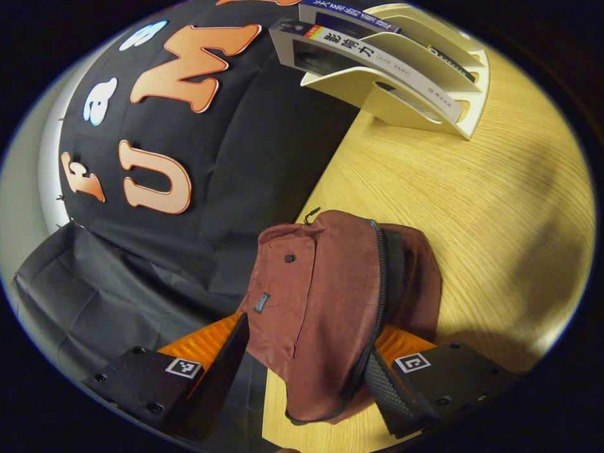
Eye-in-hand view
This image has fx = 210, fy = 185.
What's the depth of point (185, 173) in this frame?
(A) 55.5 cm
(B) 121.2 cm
A
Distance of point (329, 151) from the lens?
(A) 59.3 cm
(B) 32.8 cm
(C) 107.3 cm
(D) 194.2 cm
A
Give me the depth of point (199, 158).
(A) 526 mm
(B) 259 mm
A
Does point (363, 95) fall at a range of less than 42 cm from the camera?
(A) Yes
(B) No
A
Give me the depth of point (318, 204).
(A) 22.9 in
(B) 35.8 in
A
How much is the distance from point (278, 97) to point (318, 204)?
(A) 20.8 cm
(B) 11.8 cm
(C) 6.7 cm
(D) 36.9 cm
D
